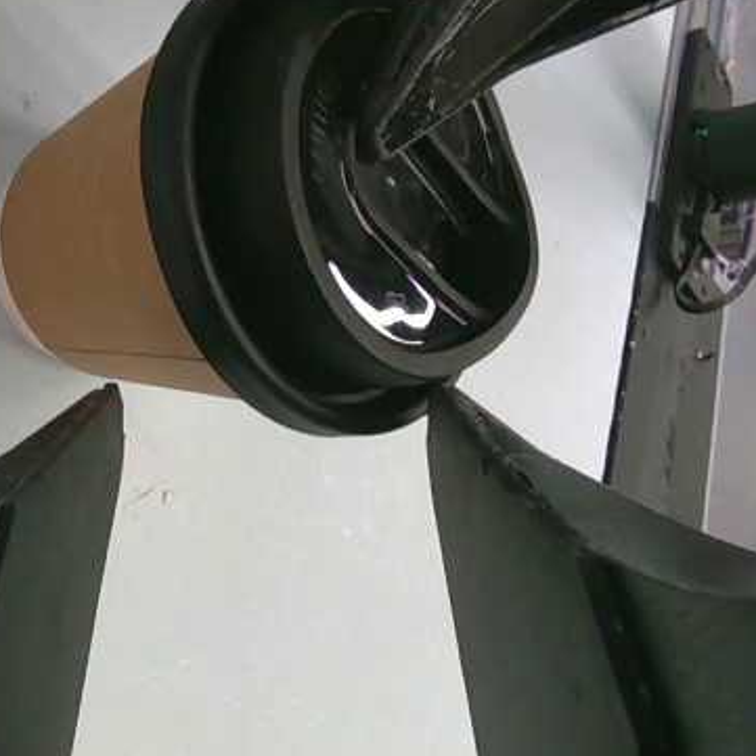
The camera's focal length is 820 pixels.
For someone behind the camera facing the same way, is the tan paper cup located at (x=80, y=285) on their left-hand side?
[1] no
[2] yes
2
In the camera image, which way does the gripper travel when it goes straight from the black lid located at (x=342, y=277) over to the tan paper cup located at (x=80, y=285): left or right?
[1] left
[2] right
1
